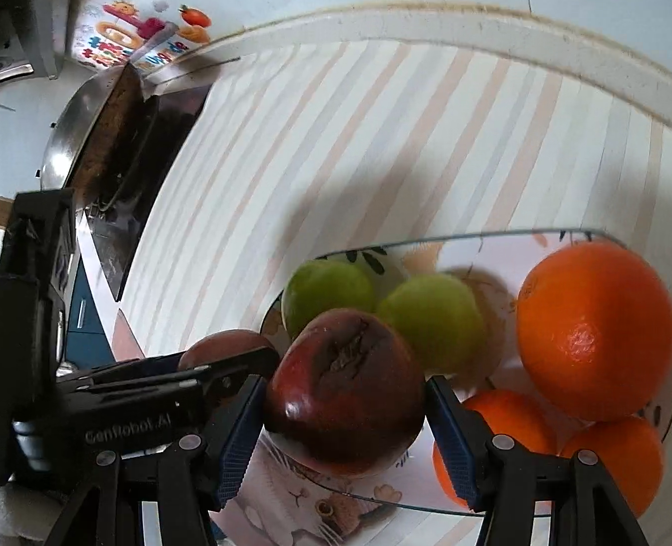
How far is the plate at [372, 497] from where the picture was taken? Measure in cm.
That's 15.3 cm.
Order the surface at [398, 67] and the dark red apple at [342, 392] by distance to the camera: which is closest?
The dark red apple at [342, 392] is in front.
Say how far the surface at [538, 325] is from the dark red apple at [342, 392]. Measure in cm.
They're about 8.0 cm apart.
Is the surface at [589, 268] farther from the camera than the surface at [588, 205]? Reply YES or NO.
NO
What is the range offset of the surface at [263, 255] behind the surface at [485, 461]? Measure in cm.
Just about 21.6 cm.
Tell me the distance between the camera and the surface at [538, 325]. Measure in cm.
10.0 cm.
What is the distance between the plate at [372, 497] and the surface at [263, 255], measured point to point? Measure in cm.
I get 21.5 cm.
